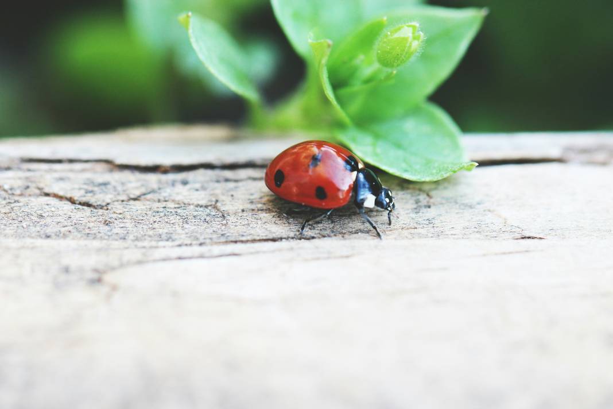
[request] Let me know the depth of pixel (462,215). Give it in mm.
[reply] 41
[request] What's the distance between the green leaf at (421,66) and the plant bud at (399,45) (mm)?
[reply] 6
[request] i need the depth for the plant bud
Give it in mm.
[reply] 40
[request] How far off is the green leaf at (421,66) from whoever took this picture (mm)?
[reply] 46
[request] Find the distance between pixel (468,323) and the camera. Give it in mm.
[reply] 33
